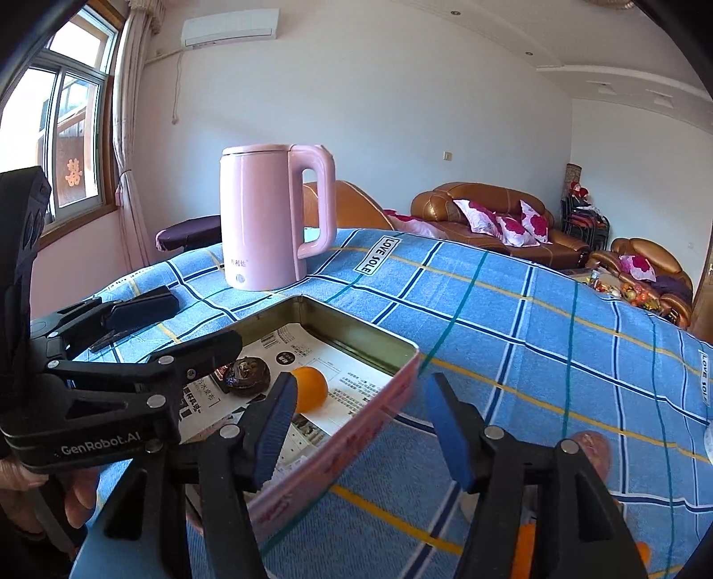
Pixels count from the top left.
### Work out how far pixel (292, 405) is from the camera's viewpoint. Reply in plain English.
The camera is separated from pixel (292, 405) by 11 centimetres.

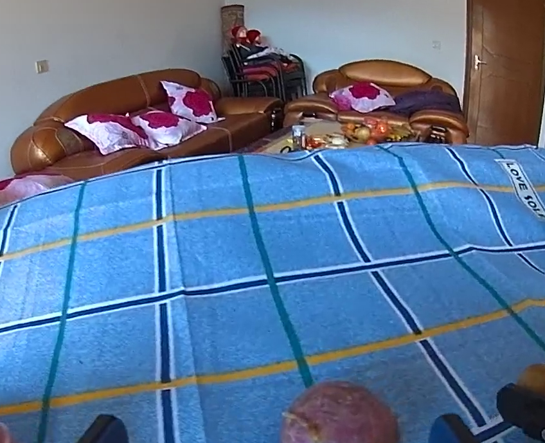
### Work out how far pixel (130, 394) is from the camera's viewpoint. Reply in plain English.
The camera is separated from pixel (130, 394) by 19 centimetres.

